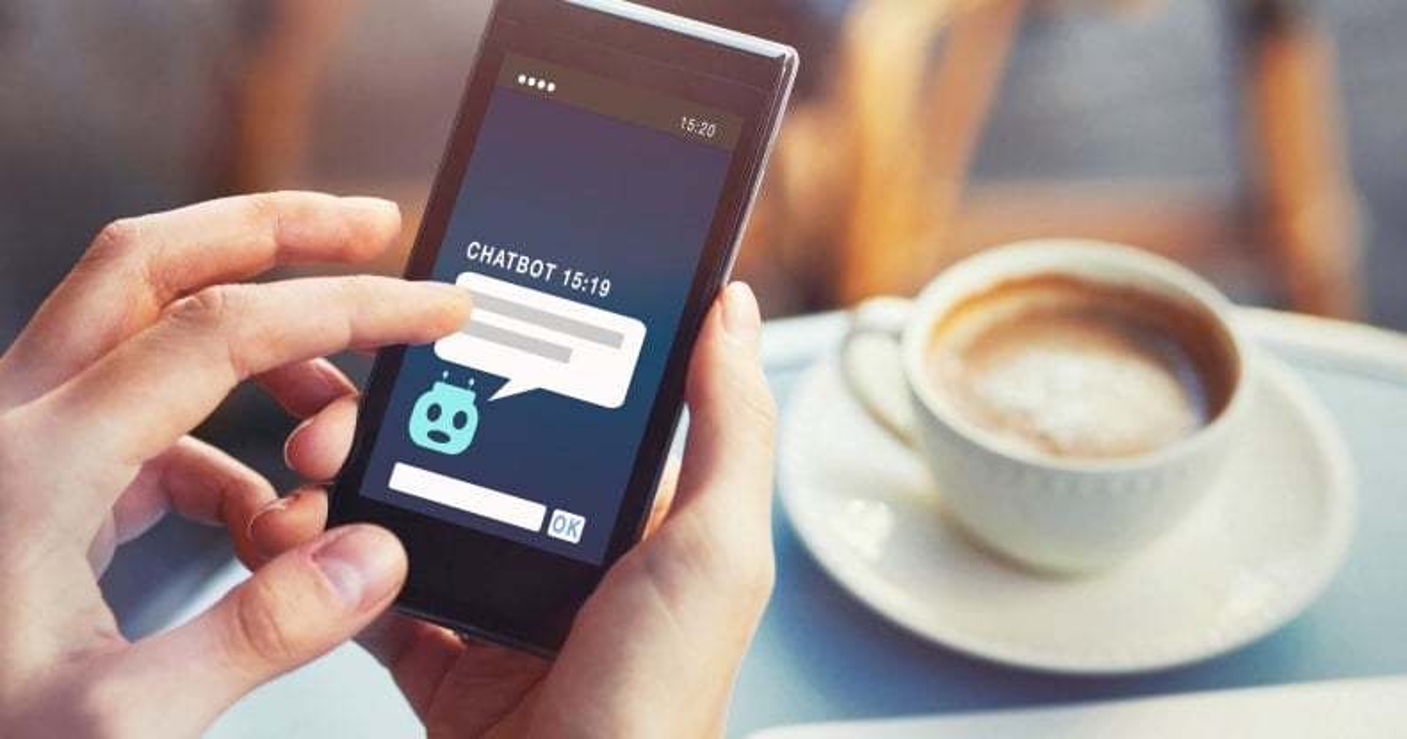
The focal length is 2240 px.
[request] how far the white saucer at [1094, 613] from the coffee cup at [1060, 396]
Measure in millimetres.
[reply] 60
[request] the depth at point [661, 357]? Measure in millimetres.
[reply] 547
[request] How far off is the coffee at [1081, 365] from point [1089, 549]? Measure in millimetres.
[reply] 63
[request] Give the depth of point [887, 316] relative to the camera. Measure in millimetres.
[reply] 625
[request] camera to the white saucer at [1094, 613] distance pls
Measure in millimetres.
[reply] 594
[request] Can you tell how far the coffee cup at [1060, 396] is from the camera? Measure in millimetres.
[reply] 611
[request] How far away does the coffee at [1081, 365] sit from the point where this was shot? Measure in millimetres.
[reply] 624
